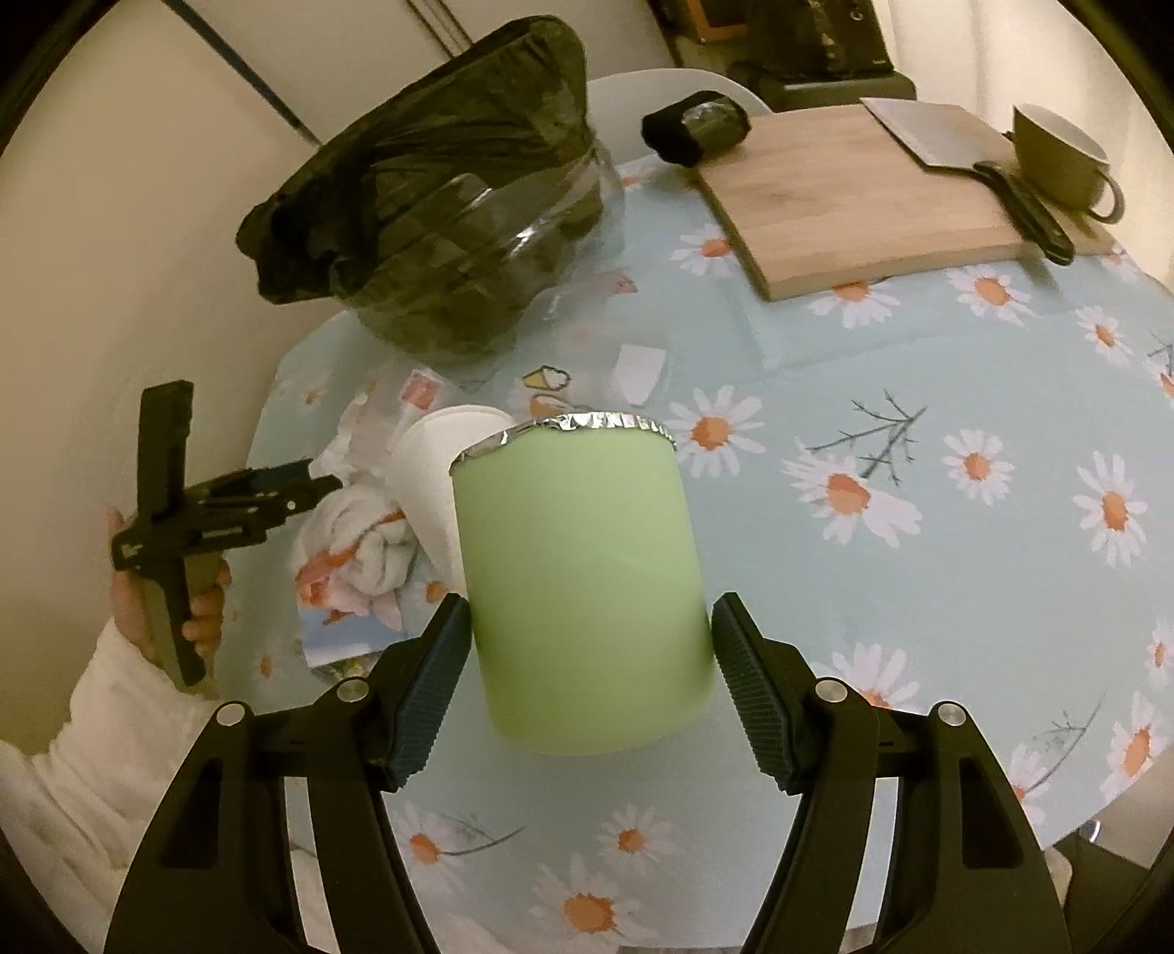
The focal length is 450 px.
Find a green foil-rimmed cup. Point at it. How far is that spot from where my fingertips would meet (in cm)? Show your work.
Where the fingertips would meet: at (588, 612), depth ≈ 12.9 cm
Green foil-rimmed cup: at (572, 514), depth ≈ 9.9 cm
Ahead = object depth − fingertip depth = 9.9 − 12.9 = -3.0 cm
Right of the fingertips ≈ -0.4 cm
Down from the fingertips ≈ -3.1 cm
Total distance = √(ahead² + right² + down²) = √((-3.0)² + (-0.4)² + (-3.1)²) = 4.3 cm
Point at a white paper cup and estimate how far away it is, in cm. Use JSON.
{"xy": [434, 442], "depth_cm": 21.5}
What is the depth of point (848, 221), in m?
0.22
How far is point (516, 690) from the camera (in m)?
0.09
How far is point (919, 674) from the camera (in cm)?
13.9
